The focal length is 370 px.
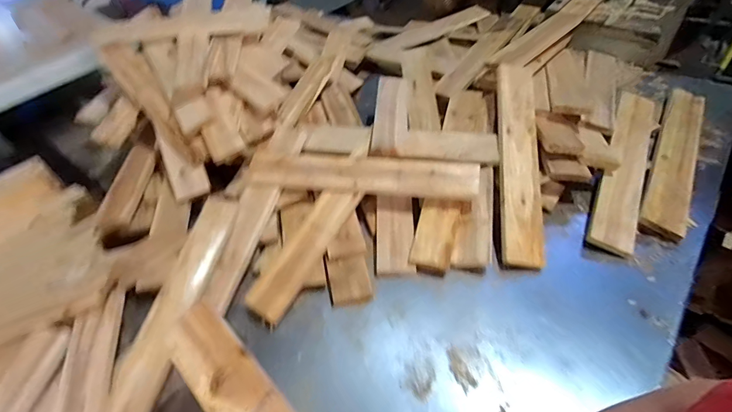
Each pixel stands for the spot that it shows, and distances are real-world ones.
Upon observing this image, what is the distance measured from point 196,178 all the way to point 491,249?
700 millimetres

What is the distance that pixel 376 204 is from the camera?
0.864 metres

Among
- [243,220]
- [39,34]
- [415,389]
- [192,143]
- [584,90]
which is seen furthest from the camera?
[39,34]

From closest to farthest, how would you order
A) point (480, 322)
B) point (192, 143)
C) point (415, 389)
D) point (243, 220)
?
point (415, 389) → point (480, 322) → point (243, 220) → point (192, 143)

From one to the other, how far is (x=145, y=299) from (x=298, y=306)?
32.8 centimetres

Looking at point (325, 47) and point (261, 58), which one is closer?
point (261, 58)

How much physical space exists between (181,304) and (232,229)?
0.611 ft

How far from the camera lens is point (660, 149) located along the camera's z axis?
0.970 meters

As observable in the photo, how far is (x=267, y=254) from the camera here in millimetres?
831

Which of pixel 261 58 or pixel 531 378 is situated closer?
pixel 531 378

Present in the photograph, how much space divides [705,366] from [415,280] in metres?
1.160

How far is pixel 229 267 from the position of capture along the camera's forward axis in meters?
0.778

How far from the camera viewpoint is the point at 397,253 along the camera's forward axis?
2.613 feet

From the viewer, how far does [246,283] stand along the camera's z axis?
2.581ft

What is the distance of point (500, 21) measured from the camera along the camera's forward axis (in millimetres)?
1511

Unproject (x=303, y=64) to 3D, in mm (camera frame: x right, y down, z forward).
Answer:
(-219, -491, 1287)

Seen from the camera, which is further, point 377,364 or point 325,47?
point 325,47

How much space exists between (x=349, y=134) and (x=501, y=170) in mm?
379

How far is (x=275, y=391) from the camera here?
0.469m

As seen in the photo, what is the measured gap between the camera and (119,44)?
1.049 metres

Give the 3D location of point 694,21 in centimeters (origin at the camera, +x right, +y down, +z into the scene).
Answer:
(142.1, -80.1, 167.1)

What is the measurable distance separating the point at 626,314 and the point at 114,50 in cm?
140.7

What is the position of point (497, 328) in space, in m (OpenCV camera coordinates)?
(0.242, 0.227, 0.708)
